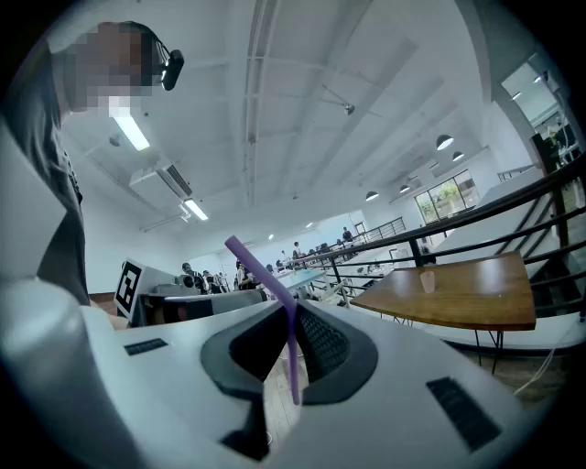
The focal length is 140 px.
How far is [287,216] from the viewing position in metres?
5.332

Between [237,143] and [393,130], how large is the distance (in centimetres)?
457.1

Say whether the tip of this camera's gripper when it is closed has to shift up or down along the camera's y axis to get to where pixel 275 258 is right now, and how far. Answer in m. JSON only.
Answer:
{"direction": "down", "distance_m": 0.979}

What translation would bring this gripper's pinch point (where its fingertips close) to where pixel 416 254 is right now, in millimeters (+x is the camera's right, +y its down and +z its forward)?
(1099, 128, 851)

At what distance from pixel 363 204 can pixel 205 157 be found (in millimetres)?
6206

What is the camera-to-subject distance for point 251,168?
10.223ft

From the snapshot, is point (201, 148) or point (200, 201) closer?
point (201, 148)

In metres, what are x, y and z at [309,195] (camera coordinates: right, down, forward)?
(0.754, -1.554, 5.495)

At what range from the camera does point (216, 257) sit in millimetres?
5102

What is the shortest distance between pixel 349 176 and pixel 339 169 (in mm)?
835

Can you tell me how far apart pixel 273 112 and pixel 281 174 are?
2122mm

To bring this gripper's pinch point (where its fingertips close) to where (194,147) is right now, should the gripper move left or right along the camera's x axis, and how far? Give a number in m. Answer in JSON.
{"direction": "left", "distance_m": 1.826}

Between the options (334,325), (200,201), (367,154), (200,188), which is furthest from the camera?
(367,154)

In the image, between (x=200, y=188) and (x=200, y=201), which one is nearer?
(x=200, y=188)

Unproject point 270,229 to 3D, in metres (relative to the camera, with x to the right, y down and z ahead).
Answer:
(-0.798, -0.155, 5.205)

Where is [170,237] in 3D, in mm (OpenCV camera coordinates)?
(-4273, 148, 3963)

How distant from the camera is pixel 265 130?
245.1 cm

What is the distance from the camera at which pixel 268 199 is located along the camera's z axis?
519.4 cm

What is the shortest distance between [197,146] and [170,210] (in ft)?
7.070

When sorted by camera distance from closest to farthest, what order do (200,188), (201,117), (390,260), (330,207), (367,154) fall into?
(390,260), (201,117), (200,188), (367,154), (330,207)

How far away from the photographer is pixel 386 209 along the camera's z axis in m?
5.970

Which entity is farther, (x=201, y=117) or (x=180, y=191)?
(x=180, y=191)

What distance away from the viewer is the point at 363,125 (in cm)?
291.3

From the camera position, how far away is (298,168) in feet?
13.555

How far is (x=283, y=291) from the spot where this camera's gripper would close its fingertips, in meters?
0.017

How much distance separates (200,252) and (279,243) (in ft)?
10.048

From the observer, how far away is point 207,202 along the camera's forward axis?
12.443 feet
